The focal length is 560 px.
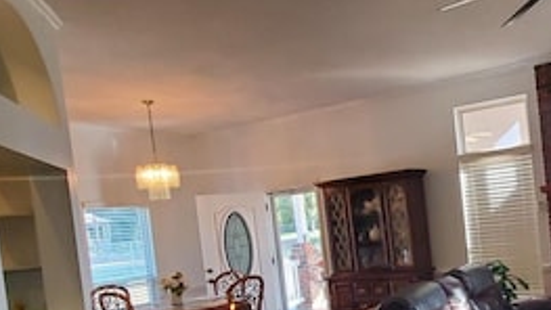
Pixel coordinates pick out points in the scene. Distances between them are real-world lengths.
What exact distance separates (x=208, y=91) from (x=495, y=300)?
3396mm

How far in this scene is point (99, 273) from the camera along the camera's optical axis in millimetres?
7011

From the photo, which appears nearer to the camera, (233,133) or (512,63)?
(512,63)

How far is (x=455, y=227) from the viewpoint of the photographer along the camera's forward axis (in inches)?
227

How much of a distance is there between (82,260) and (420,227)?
11.3 feet

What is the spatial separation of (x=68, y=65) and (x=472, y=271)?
11.4 feet

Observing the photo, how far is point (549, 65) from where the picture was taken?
5109 mm

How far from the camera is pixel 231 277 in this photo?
24.3 ft

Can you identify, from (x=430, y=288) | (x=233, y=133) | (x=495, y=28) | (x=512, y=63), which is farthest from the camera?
(x=233, y=133)

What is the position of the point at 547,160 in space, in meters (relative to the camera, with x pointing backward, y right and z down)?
(-5.06, 2.63, 0.01)

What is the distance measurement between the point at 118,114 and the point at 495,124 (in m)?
4.03

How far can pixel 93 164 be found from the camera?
7.18 meters

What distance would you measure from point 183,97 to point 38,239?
254 centimetres

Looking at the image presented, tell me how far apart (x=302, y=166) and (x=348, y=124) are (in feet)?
2.75

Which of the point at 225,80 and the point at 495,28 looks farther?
the point at 225,80

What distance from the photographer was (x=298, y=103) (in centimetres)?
668

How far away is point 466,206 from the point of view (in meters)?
5.71

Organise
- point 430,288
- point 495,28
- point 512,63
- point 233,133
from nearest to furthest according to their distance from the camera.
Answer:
point 430,288 → point 495,28 → point 512,63 → point 233,133

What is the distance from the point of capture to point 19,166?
369 centimetres

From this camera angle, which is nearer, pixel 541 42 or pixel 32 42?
pixel 32 42

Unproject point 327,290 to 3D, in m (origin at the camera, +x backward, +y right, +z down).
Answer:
(-6.62, 0.63, 1.61)

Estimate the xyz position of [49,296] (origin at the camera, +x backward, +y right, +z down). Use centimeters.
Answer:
(-385, -132, 90)

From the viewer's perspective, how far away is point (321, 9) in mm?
3867
